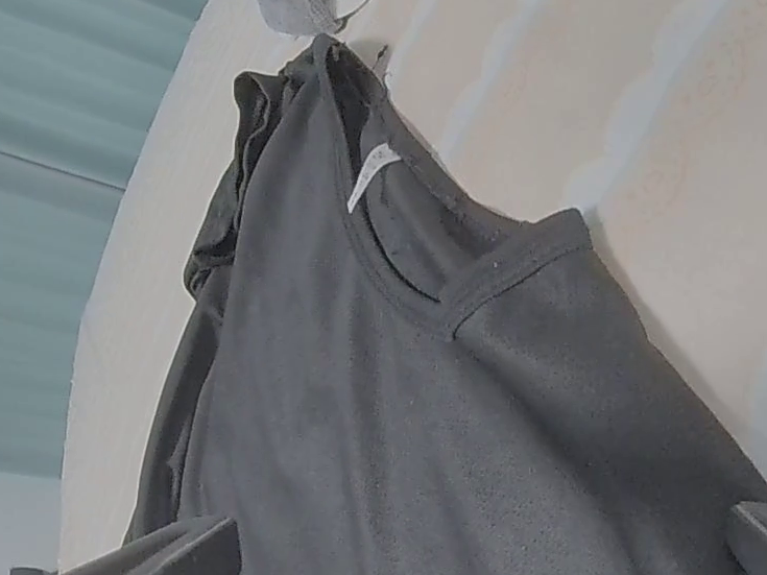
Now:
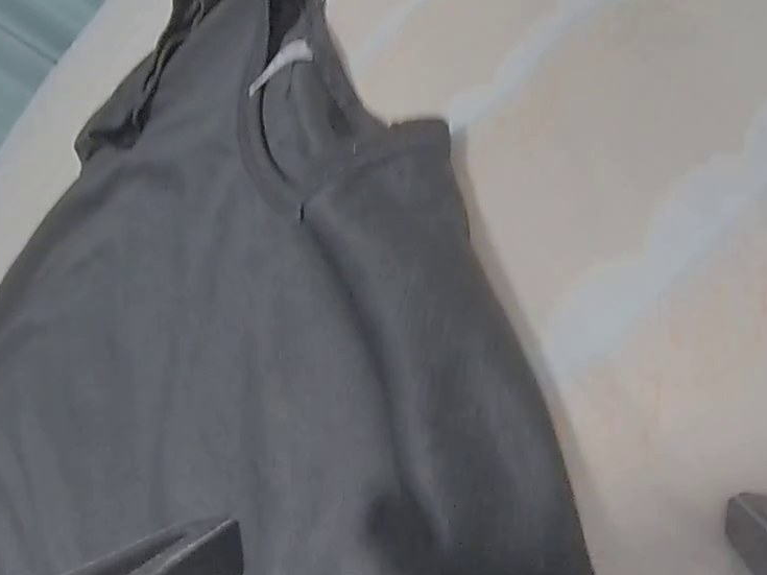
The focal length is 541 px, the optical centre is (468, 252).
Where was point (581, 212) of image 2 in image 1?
[756, 282]
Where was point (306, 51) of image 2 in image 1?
[391, 153]
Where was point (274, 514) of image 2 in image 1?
out of view
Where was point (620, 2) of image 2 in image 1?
[717, 34]
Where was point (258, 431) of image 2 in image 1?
[472, 559]
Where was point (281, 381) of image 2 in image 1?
[482, 506]
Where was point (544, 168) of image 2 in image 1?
[700, 240]
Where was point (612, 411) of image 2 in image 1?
out of view
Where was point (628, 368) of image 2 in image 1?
out of view
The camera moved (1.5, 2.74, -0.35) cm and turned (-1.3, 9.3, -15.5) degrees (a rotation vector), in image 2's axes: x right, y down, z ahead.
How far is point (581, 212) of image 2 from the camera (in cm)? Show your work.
Match in image 1: (756, 282)
Lens distortion: too large to triangulate
Depth ≈ 12.2 cm
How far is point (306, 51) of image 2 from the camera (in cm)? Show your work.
Match in image 1: (391, 153)
Lens distortion: too large to triangulate
Depth ≈ 22.1 cm
